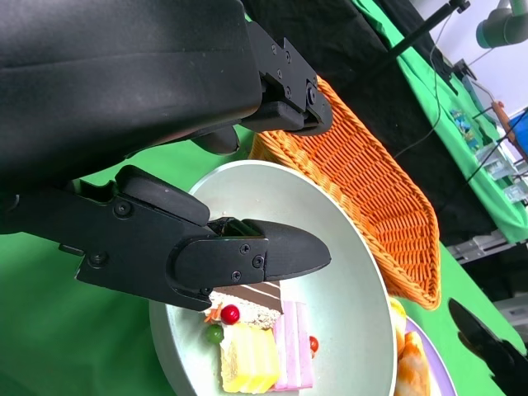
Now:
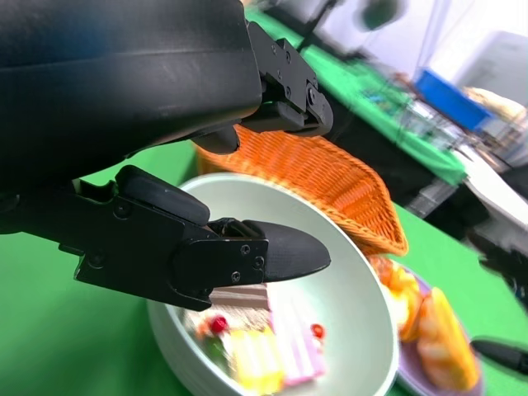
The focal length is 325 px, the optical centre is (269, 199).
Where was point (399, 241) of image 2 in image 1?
[432, 293]
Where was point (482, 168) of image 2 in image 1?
out of view
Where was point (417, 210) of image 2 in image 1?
[460, 254]
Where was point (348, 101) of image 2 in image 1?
[430, 119]
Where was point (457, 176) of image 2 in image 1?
[520, 236]
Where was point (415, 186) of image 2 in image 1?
[469, 229]
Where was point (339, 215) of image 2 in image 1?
[378, 246]
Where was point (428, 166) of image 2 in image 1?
[492, 214]
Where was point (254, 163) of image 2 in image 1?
[308, 158]
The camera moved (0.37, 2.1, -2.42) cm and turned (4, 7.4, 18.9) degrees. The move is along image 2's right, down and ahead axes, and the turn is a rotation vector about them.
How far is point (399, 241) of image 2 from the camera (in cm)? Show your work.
Match in image 1: (432, 293)
Lens distortion: small
With the camera's turn undone = (432, 293) rotated by (-4, -7.4, -18.9) degrees = (409, 262)
Disparity in y = 262 - 241 = 21 px
Pixels from centre = 262 - 199 = 63 px
Depth = (focal length * move down - pixels from centre * move ahead) / disparity = (325 * 2.1 - 63 * (-2.42)) / 21 = (682.5 - (-152.46)) / 21 = 834.96 / 21 = 39.8 cm
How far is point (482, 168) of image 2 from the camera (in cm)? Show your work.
Match in image 1: out of view, so can't triangulate
Depth by eye ~ 148.3 cm
